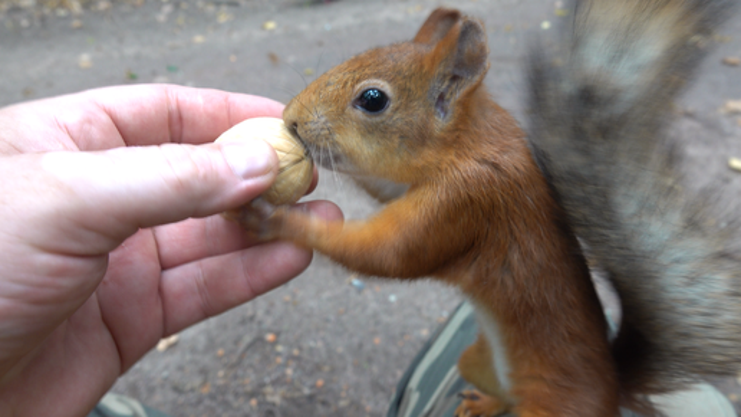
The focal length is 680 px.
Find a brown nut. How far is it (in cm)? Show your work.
Pixel: (286, 154)
Opposite edges: (250, 120), (305, 193)
Apparent span = √((305 - 250)² + (193 - 120)²) = 91 px
True span ≈ 3.0 cm
Distance from the camera = focal length × true span / apparent span = 680 × 3.0 / 91 = 22.4 cm
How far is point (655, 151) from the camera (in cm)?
18.6
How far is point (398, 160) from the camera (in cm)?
23.1
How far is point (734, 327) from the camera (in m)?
0.19
